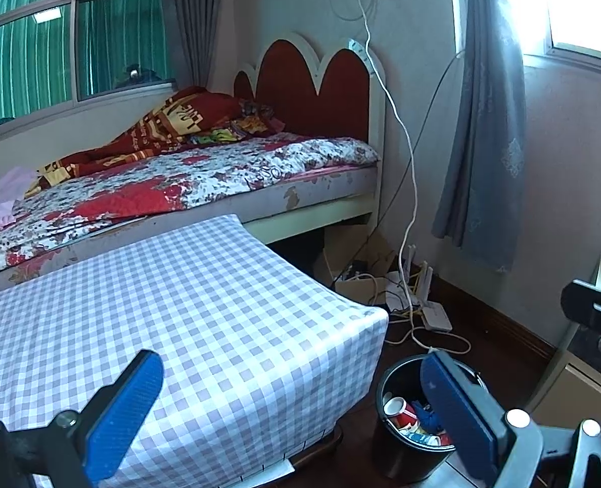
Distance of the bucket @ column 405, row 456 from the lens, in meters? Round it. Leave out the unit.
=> 0.46
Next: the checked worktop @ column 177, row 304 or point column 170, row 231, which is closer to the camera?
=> checked worktop @ column 177, row 304
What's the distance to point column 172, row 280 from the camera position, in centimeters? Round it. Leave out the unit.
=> 54
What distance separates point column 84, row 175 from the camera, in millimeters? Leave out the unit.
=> 1220
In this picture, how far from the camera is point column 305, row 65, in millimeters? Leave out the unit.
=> 1386
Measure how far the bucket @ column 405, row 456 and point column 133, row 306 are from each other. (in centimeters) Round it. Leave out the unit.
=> 57
